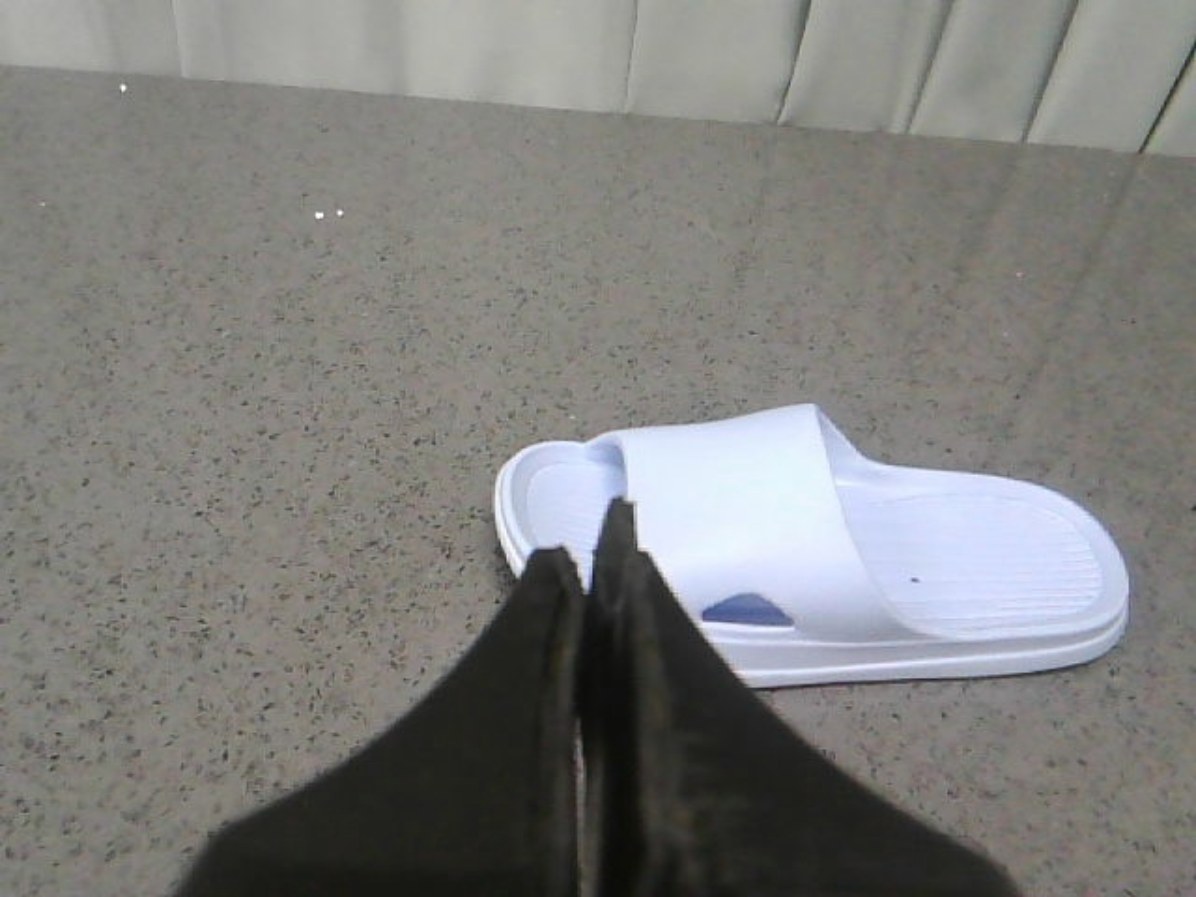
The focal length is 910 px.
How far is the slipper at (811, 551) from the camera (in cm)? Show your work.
Real size ≈ 9.8 cm
Edges: (804, 406), (818, 680)
Apparent size = √((818 - 804)² + (680 - 406)²) = 274 px
Distance = focal length · real size / apparent size = 910 · 9.8 / 274 = 32.5 cm
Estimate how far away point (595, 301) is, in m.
0.496
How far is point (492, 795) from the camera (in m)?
0.064
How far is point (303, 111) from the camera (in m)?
0.646
